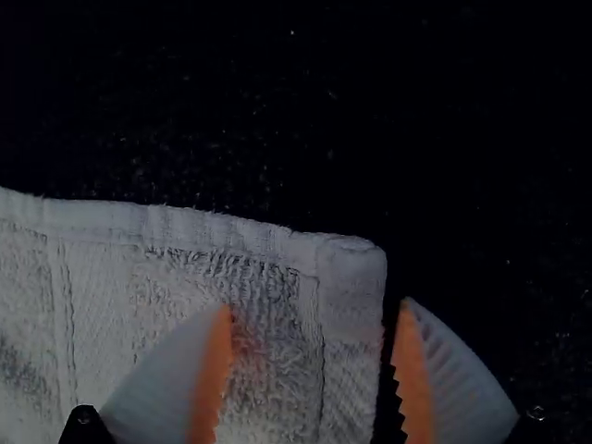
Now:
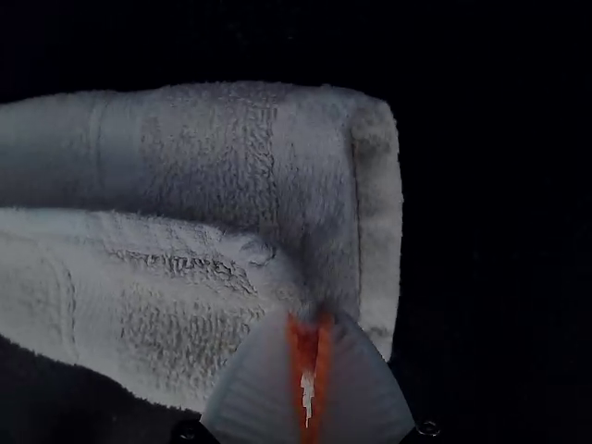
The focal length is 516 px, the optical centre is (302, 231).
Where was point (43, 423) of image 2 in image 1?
out of view
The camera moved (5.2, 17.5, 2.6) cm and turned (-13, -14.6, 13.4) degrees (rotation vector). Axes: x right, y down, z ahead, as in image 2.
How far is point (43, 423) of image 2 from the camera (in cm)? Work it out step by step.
In image 1: out of view, so can't triangulate
Estimated depth ≈ 25.4 cm
